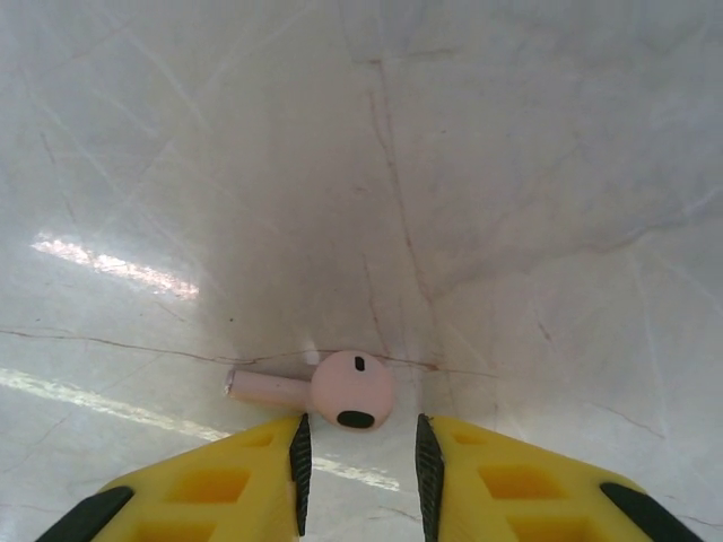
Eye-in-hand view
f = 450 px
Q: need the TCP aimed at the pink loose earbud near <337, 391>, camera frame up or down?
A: Up.
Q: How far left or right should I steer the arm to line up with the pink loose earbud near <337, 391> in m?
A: 0.005 m left.
